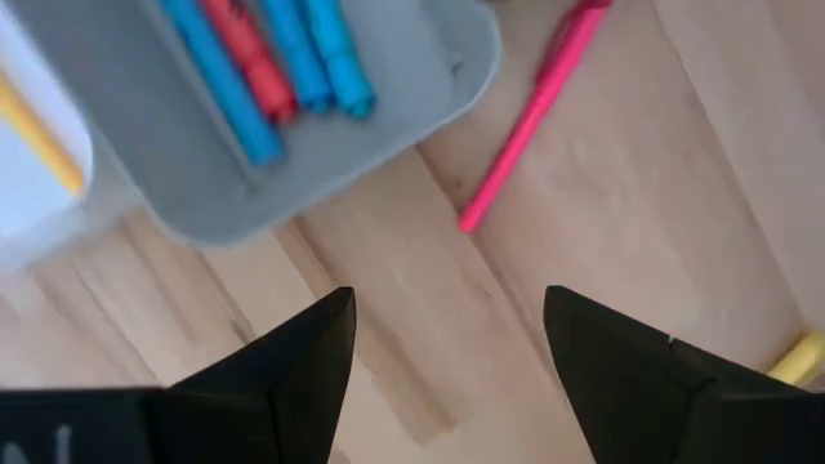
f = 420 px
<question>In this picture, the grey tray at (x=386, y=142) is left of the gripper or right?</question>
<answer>Left.</answer>
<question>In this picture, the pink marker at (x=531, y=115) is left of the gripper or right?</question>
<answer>Right.</answer>
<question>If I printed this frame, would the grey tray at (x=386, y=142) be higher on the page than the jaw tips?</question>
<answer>Yes.</answer>
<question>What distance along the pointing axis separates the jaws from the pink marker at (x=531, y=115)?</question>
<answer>Approx. 121 millimetres.</answer>
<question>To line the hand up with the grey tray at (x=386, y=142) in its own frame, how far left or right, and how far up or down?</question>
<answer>Left 26 millimetres, up 27 millimetres.</answer>
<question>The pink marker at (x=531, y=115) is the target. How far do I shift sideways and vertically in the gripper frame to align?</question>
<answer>Right 47 millimetres, up 41 millimetres.</answer>
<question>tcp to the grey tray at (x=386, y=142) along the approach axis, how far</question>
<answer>Approx. 126 millimetres.</answer>
